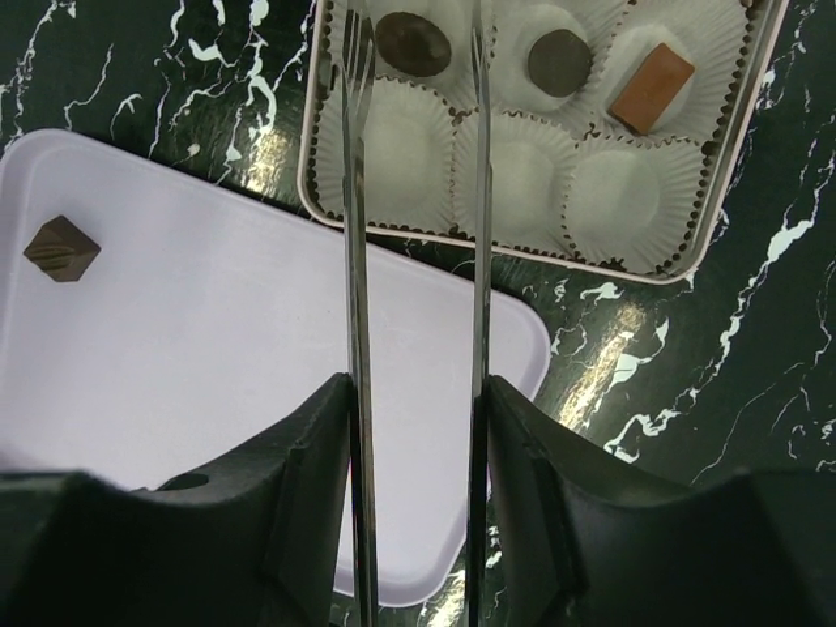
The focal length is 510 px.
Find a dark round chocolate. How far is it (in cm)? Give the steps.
Location: (413, 45)
Opposite edges: (376, 26), (449, 63)
Size in the image = sqrt((449 - 376)^2 + (63 - 26)^2) = 82 px
Actual size ≈ 3.7 cm
Distance = focal length * actual size / size in the image = 510 * 3.7 / 82 = 23.0 cm
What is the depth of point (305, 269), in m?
0.282
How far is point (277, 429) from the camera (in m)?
0.102
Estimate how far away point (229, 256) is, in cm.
28.1
